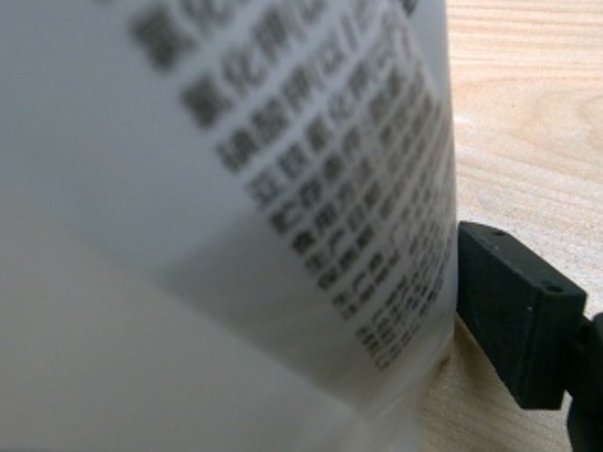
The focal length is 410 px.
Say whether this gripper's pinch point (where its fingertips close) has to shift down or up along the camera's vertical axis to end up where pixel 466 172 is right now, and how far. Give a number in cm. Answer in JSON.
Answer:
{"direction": "up", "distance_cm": 2.6}

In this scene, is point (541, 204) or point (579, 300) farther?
point (541, 204)

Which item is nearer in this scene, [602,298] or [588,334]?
[588,334]

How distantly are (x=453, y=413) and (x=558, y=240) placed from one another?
0.057m

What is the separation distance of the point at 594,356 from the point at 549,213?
0.217 feet

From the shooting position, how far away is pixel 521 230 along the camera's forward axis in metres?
0.117

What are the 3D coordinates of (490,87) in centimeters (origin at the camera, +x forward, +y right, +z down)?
(15.0, 7.1, -5.2)

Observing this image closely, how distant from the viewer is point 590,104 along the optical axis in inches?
5.19

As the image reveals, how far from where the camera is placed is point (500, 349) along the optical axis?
78mm

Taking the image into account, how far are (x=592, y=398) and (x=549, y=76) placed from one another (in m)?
0.123

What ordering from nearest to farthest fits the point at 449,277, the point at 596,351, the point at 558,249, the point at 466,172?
the point at 596,351, the point at 449,277, the point at 558,249, the point at 466,172

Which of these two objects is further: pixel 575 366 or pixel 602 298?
pixel 602 298

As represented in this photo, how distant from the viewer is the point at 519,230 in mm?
118

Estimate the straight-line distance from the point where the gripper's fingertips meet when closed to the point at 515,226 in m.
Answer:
0.052

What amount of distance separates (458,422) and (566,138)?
0.095m

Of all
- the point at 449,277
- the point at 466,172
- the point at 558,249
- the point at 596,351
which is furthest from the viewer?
the point at 466,172

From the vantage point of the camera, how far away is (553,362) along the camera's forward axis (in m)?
0.069

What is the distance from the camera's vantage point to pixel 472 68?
0.519 ft

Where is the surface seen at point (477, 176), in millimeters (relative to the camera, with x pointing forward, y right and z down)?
(132, 58, -16)

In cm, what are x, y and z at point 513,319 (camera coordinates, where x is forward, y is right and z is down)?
(7.4, 3.9, 1.7)

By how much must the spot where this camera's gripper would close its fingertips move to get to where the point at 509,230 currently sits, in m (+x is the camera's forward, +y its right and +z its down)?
(0.006, 0.049, -0.007)

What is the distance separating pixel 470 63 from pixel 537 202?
2.77 inches

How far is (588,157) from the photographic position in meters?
0.122

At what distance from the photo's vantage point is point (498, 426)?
0.094 meters

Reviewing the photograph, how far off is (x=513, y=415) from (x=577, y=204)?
6.3 cm

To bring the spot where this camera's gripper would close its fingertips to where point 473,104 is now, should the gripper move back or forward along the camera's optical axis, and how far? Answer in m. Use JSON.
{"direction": "forward", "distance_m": 0.037}

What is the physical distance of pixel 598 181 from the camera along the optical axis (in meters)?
0.117
